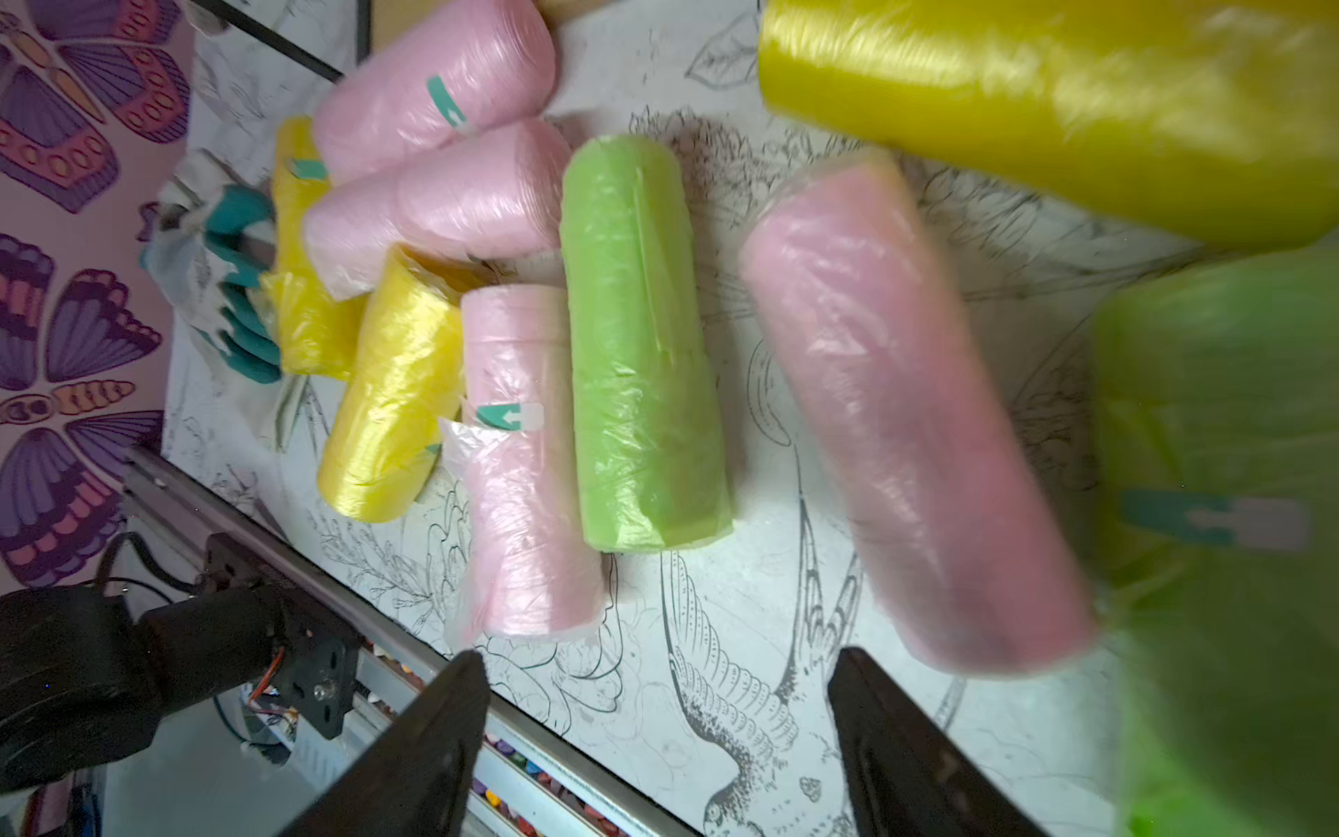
Operator: An arrow in the image starts at the green roll near column 644, row 379 and ends at the yellow roll near column 1151, row 109. Ignoring vertical movement, which way does it point, right or left?
a: left b: right
Robot: b
Operator: Could the gripper sweep through the whole left half of the photo and hit the pale pink roll near column 978, row 585?
a: yes b: no
Robot: b
Operator: Turned a quarter turn counterclockwise, would the green roll near column 644, row 379 sit above the pale pink roll near column 978, row 585 in the picture?
a: no b: yes
Robot: a
Operator: To move the yellow roll near column 1151, row 109 farther from the frame's centre, would a left or right pan of the camera help?
a: left b: right
Robot: a
Operator: Using the usual image convention with the origin at the top-left corner, which has a greater row index: the green roll near column 644, row 379 or the pale pink roll near column 978, row 585?
a: the pale pink roll b: the green roll
Robot: a
